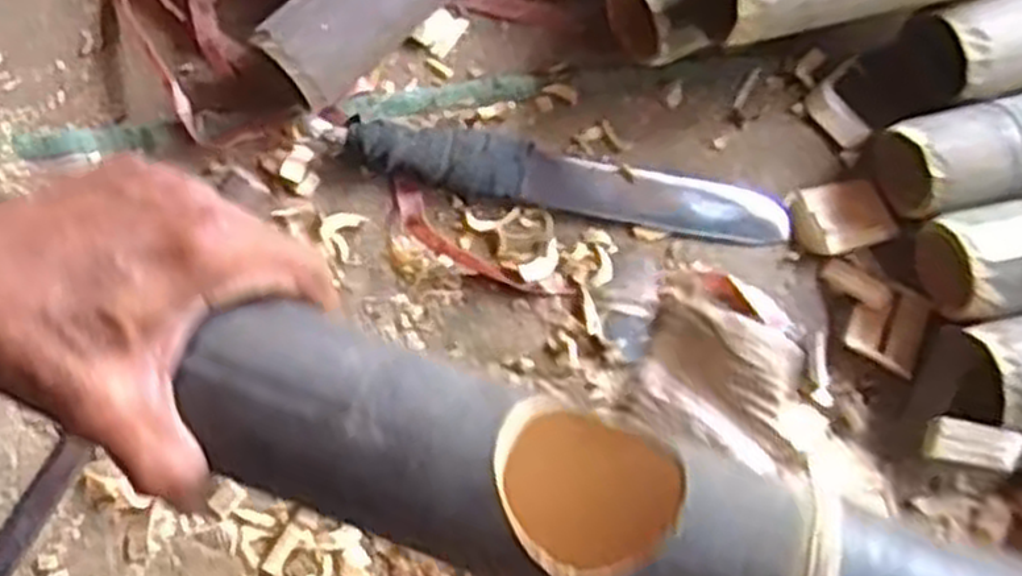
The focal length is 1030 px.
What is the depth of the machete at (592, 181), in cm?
58.2
